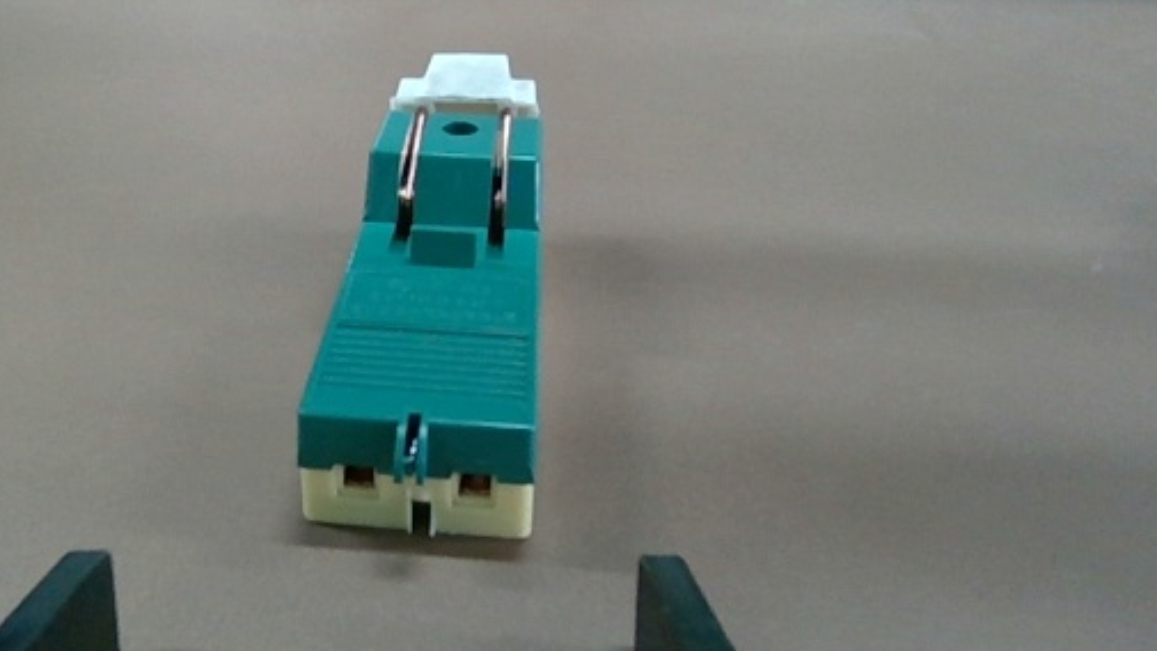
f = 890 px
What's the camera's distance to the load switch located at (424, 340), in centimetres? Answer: 17.5
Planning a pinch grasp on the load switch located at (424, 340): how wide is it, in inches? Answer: 1.7
